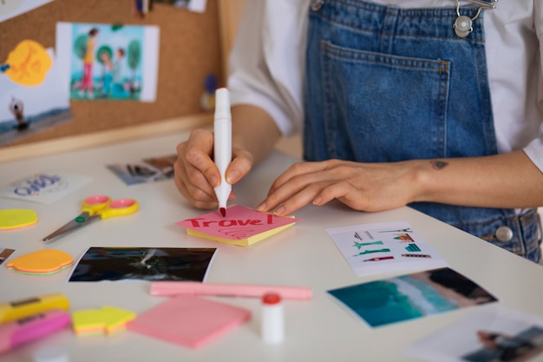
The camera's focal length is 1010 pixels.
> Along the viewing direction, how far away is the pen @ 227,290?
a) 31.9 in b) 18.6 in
a) 31.9 in
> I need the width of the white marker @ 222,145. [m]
0.016 m
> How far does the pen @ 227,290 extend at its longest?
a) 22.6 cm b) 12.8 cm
b) 12.8 cm
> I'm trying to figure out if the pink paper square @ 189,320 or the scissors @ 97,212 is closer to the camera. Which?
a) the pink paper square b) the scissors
a) the pink paper square
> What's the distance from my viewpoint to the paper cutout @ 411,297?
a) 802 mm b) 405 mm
a) 802 mm
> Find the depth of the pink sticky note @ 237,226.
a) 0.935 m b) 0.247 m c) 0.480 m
a) 0.935 m
